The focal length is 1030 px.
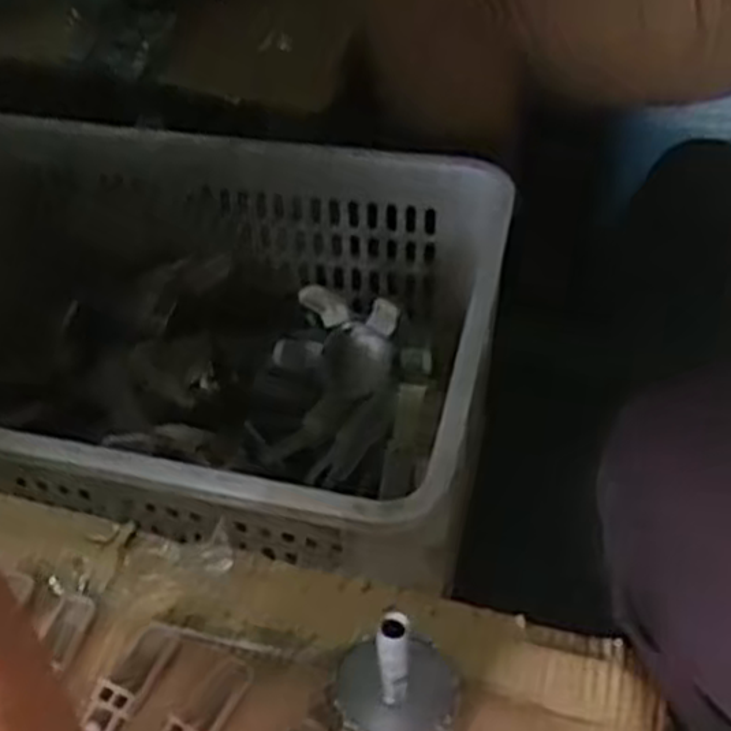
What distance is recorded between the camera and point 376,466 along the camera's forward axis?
0.771 metres

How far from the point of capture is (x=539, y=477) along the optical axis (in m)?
0.899

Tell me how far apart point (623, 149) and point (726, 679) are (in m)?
0.682

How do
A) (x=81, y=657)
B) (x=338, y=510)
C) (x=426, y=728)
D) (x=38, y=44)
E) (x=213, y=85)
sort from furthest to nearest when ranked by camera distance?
(x=213, y=85), (x=38, y=44), (x=338, y=510), (x=81, y=657), (x=426, y=728)

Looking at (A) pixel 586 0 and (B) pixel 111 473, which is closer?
(B) pixel 111 473

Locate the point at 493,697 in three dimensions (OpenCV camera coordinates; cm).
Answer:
(6.4, 16.7, 51.6)

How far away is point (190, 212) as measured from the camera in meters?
0.913

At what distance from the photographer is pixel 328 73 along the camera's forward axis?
1197 millimetres

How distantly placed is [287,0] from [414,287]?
466 mm

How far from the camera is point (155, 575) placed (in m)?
0.567

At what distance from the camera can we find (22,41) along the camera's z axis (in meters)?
1.058

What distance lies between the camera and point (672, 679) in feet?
1.621

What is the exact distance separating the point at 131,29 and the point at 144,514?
533 mm

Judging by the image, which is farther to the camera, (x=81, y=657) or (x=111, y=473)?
(x=111, y=473)

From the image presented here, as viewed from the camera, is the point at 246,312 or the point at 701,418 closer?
the point at 701,418

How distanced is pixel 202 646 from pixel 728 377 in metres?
0.297

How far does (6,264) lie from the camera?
40.31 inches

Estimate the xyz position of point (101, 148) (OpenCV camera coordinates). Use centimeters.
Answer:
(-23.4, -19.3, 90.5)

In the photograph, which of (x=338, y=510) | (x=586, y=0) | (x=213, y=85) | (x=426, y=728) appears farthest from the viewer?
(x=213, y=85)

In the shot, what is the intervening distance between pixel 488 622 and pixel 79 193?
1.971 ft

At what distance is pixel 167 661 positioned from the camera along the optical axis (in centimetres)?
53.0

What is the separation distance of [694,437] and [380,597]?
184 millimetres

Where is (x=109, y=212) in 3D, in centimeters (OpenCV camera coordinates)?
(-23.8, -14.2, 94.5)
